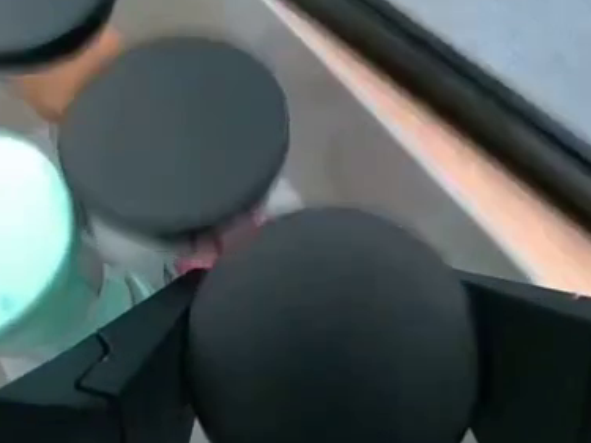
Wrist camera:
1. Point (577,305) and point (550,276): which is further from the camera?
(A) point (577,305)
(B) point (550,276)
B
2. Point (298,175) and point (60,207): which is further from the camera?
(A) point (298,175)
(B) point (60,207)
A
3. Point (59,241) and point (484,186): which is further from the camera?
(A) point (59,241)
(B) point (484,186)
B
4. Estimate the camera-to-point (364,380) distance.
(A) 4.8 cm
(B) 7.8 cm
B
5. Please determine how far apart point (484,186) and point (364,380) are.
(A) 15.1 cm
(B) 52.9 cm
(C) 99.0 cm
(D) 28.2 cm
A
